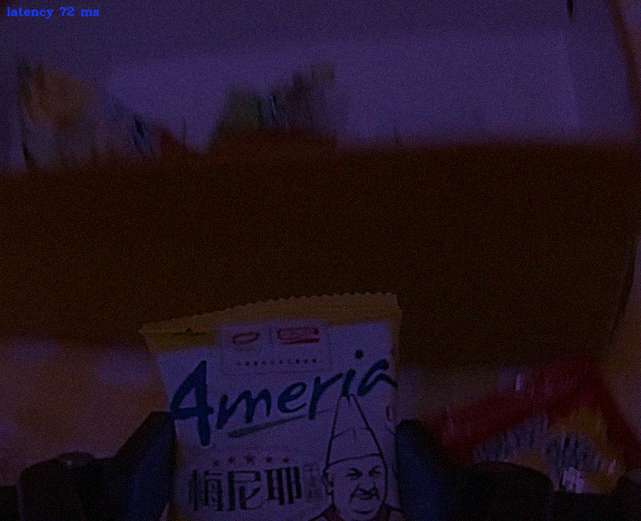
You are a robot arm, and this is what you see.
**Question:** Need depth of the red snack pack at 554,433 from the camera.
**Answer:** The camera is 8.2 in from the red snack pack at 554,433.

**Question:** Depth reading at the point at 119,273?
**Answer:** 9.5 in or so.

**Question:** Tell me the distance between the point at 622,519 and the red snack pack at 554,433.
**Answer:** They're about 5.3 in apart.

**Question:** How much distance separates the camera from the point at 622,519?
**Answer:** Around 3.2 in.

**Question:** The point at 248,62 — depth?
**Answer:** 16.0 in or so.

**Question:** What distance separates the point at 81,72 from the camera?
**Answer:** About 15.8 in.

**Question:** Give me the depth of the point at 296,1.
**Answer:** About 14.8 in.

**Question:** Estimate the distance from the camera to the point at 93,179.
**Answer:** Looks like 7.8 in.

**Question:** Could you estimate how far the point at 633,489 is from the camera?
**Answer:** Roughly 3.4 in from the viewpoint.

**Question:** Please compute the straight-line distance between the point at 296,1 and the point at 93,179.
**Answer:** It comes to 8.8 in.

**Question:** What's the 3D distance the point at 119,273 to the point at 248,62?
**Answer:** Roughly 8.2 in in a straight line.

